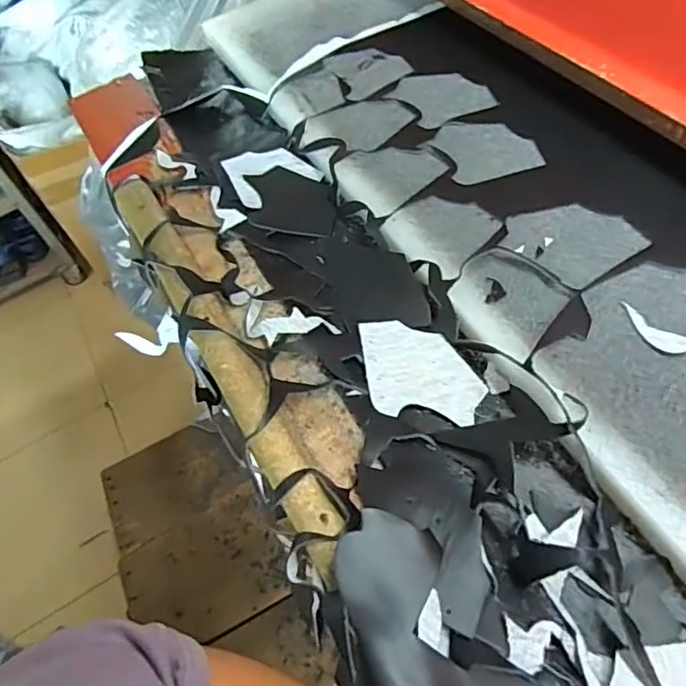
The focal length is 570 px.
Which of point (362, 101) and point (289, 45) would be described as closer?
point (362, 101)

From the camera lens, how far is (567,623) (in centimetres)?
43.6

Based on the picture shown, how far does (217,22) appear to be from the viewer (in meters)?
0.90

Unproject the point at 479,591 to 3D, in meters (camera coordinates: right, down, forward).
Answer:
(0.100, 0.182, 0.437)

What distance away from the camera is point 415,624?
414mm

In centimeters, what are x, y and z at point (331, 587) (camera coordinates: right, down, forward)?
(-0.8, 17.2, 41.9)

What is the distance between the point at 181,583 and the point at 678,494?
1212mm

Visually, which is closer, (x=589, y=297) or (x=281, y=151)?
(x=589, y=297)

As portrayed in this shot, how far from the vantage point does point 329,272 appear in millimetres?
639

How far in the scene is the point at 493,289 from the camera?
1.833 feet

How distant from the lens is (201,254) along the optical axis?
666 mm

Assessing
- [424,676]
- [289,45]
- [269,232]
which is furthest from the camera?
[289,45]

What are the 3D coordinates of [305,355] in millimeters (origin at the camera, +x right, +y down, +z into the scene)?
(-38, 12, 578)

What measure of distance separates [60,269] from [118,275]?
754 millimetres

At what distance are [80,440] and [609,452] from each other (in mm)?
1572

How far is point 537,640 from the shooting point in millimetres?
418

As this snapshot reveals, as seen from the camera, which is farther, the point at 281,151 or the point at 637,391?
the point at 281,151

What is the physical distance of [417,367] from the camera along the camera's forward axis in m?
0.56

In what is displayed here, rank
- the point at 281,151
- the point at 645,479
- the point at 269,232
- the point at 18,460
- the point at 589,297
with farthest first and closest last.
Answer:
1. the point at 18,460
2. the point at 281,151
3. the point at 269,232
4. the point at 589,297
5. the point at 645,479

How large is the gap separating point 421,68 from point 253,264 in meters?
0.36

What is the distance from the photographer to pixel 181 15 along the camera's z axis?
103.8 centimetres

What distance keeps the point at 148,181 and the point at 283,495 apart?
47.8 cm

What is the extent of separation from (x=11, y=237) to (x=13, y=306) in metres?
0.28
